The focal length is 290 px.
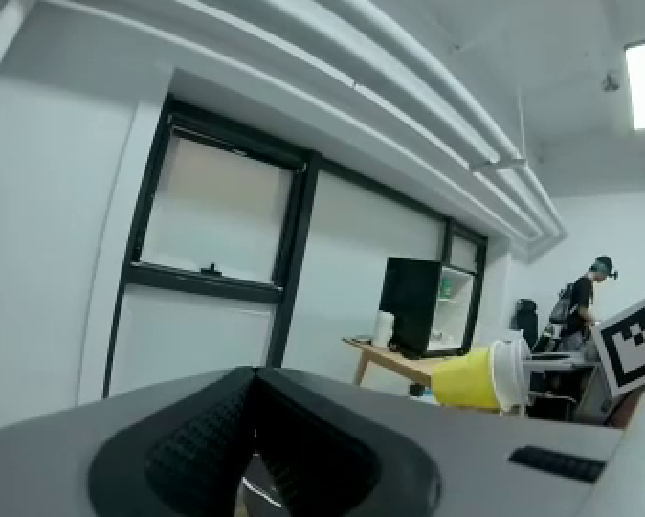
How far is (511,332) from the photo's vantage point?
258.4 centimetres

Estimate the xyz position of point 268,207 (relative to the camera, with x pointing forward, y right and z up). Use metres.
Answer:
(1.632, -0.304, 0.293)

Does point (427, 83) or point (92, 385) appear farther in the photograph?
point (427, 83)

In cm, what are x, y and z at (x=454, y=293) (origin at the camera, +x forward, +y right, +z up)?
(161.5, 73.4, -20.1)

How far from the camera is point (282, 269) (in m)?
1.675

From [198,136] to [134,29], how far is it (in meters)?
0.596

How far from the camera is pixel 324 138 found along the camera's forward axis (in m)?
1.525

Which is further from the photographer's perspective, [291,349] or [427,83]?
[291,349]

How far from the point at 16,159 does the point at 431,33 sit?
2924mm

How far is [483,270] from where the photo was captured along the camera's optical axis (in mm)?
3312

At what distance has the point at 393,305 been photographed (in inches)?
64.08

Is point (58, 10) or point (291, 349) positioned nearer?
point (58, 10)

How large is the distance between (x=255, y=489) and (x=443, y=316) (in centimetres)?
137.2

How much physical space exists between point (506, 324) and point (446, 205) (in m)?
1.860

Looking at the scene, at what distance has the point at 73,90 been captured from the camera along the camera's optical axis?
0.704 metres

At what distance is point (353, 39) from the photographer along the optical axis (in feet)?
3.507

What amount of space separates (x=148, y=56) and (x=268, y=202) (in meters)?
0.988

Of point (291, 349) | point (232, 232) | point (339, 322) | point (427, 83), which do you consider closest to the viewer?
point (427, 83)

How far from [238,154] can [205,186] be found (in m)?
0.266

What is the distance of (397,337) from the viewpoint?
1.566 metres

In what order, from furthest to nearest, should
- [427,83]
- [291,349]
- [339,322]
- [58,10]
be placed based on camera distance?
[339,322], [291,349], [427,83], [58,10]

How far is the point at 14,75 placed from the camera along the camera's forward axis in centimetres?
54.2

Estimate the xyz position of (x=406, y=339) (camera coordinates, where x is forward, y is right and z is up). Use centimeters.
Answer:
(151.9, 44.2, -42.0)
